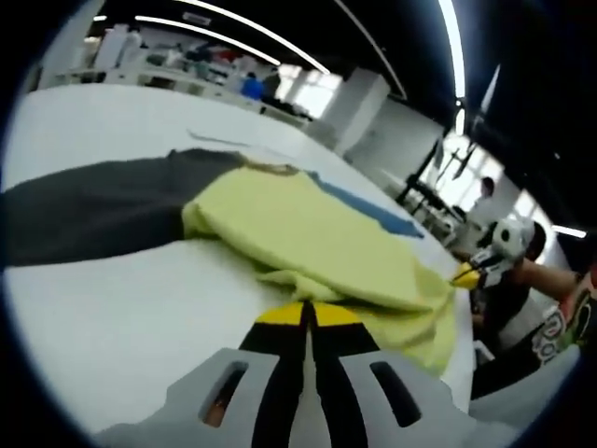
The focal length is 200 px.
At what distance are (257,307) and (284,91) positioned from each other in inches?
253.76

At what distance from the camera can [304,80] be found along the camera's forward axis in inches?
188.75

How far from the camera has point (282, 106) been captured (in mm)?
2421

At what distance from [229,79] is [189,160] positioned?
2.878m

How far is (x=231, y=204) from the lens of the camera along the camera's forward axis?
0.175 meters

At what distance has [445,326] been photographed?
0.615ft

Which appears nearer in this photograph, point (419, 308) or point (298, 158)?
point (419, 308)

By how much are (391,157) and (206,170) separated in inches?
186.07

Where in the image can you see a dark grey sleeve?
[89, 210]

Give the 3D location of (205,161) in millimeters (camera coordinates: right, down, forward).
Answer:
(-130, -75, 225)

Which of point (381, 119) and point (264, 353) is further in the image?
point (381, 119)

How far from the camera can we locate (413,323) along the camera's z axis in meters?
0.157

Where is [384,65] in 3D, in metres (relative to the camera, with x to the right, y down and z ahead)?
(1.539, -3.005, 2.789)

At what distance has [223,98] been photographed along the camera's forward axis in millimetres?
1703

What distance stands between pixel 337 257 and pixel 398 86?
471.9 cm

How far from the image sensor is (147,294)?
0.261 feet

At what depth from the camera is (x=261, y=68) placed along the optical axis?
475.8cm

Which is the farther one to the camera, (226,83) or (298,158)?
(226,83)
